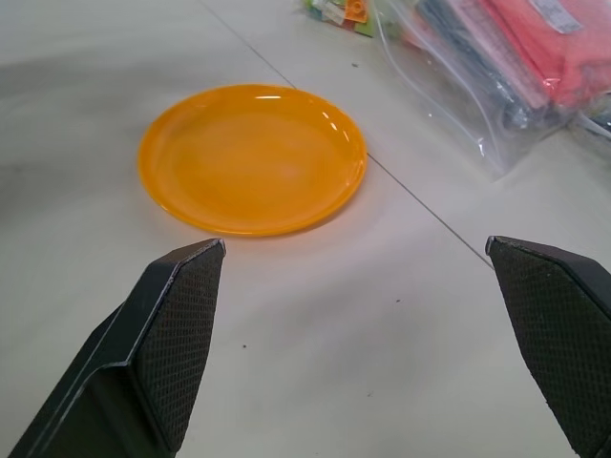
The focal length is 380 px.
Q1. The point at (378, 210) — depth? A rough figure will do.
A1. 318 mm

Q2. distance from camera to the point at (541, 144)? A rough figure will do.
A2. 381 mm

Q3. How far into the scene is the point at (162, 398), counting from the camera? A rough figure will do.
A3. 65 mm

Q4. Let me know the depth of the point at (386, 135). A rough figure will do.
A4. 382 mm

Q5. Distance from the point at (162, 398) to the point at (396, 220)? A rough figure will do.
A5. 270 mm

